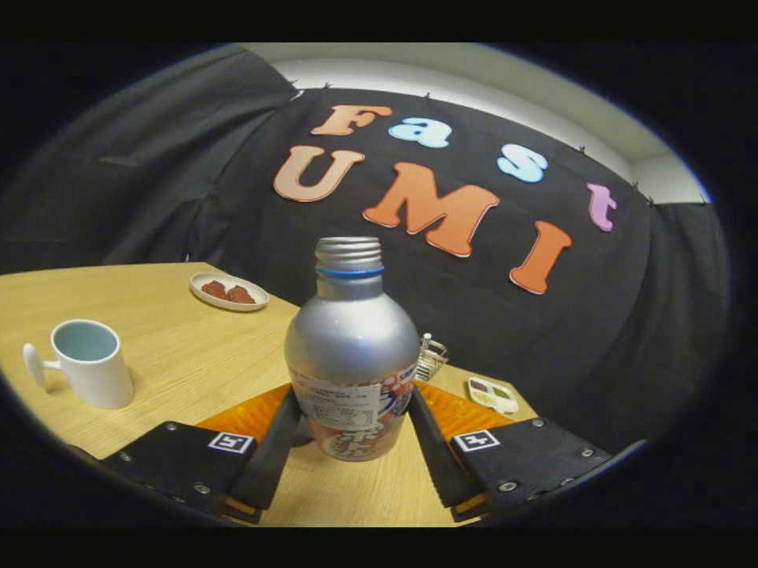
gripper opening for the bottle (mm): 60
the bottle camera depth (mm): 100
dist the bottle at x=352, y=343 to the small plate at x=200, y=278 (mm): 647
